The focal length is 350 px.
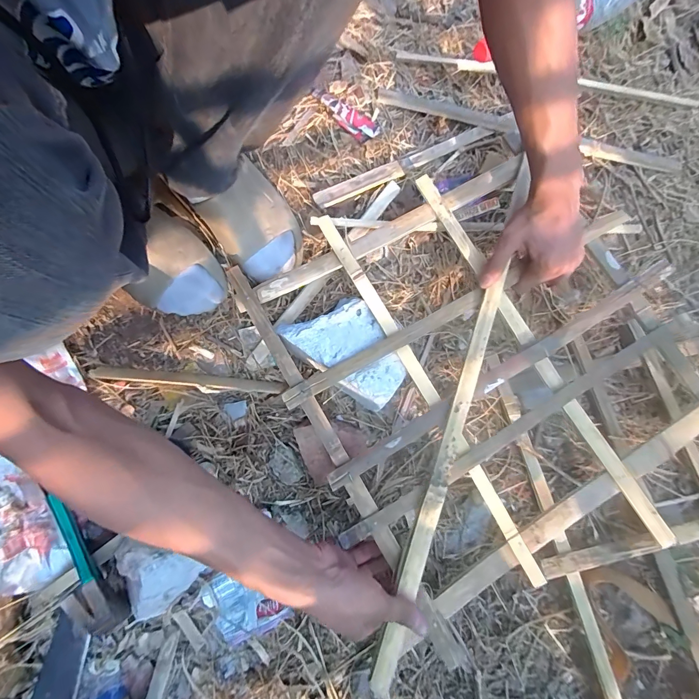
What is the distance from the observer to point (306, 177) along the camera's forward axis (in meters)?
0.511

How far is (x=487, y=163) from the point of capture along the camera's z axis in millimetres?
543

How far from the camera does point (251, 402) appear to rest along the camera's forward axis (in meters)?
0.468

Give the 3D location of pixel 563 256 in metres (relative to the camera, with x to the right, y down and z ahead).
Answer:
(0.243, -0.106, 0.391)

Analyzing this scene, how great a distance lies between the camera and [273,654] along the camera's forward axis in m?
0.415

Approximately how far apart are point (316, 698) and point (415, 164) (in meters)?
0.701

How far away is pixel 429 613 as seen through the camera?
0.370 m

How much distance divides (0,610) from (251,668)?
30.6cm

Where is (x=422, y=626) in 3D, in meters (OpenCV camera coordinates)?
(0.073, 0.276, 0.344)

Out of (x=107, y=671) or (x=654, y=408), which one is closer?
(x=107, y=671)

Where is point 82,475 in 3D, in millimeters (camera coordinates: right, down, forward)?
(-204, 96, 263)

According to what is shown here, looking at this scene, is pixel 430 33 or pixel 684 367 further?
pixel 430 33

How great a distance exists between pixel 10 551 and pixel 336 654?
0.414 metres

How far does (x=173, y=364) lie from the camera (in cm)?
48.8

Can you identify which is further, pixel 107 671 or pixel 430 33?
pixel 430 33

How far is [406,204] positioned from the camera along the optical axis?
19.63 inches

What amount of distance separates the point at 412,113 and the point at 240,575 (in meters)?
0.635

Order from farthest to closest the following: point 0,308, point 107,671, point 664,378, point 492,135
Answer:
point 492,135
point 664,378
point 107,671
point 0,308

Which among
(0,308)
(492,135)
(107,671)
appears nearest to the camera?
(0,308)

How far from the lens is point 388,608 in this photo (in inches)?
12.90

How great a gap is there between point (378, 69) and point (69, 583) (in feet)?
2.651

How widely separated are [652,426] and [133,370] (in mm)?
716

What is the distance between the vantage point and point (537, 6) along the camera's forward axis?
290mm
